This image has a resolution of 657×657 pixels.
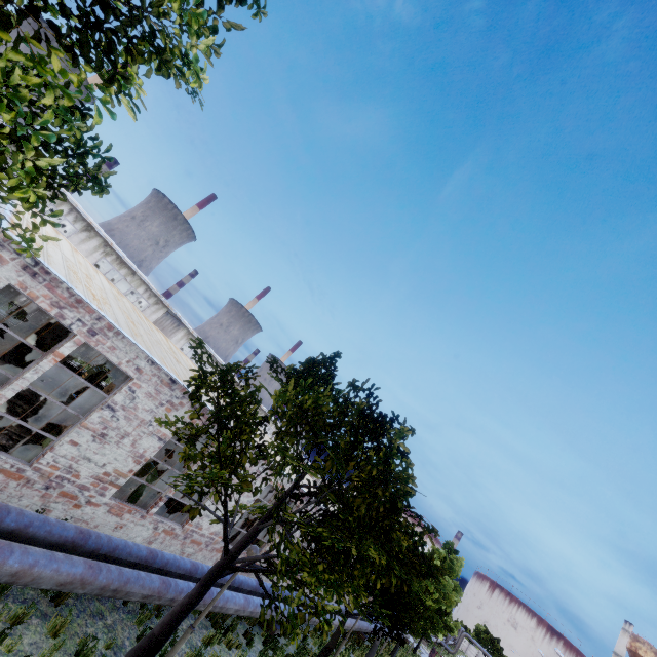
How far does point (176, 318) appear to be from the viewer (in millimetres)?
35375

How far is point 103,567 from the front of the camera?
24.1 feet

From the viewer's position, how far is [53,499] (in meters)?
9.12

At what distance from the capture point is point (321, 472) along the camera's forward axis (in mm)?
6500

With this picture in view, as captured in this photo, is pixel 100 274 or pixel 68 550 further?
pixel 100 274

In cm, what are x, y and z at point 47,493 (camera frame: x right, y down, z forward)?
(-765, 449, 895)

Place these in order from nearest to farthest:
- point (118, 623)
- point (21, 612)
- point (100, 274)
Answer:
point (21, 612), point (118, 623), point (100, 274)

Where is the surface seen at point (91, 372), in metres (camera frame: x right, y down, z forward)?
(-13.71, 2.53, 19.03)

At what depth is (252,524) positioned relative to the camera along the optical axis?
85.0 ft

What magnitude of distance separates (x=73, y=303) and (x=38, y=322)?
13156 mm

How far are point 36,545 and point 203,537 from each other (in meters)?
7.92

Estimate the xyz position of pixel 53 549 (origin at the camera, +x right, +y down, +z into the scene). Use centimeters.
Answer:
(-607, 489, 727)

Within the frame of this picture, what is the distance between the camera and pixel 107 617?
8.20m

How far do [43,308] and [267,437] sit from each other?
1648 cm

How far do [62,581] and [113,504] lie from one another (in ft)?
13.7

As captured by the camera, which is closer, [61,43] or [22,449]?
[61,43]

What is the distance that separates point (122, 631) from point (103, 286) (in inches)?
388

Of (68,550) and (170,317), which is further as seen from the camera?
(170,317)

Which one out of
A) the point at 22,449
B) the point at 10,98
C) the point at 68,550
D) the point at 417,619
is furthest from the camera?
the point at 417,619

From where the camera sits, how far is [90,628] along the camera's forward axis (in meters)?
7.59

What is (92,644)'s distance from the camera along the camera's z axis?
24.0 ft

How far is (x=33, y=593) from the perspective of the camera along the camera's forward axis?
7180 millimetres

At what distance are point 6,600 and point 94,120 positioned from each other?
920 cm
